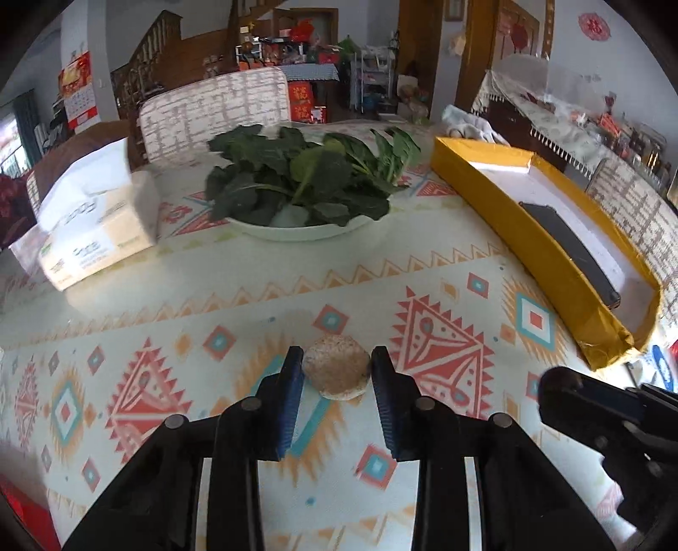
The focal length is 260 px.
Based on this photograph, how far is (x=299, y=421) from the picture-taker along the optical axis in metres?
0.12

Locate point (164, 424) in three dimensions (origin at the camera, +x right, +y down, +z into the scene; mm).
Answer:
(-56, 45, 61)

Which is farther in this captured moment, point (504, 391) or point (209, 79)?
point (209, 79)

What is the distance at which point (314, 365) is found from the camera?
11.3cm

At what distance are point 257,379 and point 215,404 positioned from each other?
0.095 ft

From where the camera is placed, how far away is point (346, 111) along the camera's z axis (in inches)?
119.97

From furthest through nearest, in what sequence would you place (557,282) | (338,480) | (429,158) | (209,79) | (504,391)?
(209,79) > (429,158) > (557,282) > (504,391) > (338,480)

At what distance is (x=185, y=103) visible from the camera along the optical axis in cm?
45.7

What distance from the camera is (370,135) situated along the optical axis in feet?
1.24

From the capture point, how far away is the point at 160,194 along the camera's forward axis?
267 mm

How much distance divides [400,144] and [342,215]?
0.09 metres

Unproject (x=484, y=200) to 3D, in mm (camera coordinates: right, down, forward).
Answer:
(147, -86, 222)

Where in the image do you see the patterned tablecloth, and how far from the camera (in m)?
[445,297], 0.171 m

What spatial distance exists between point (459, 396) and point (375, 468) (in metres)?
0.06

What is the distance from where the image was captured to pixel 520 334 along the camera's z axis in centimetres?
15.0

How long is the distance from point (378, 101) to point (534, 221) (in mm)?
3692

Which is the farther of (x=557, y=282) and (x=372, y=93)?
(x=372, y=93)

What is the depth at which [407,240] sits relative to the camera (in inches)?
8.18

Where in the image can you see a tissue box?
(93,229)
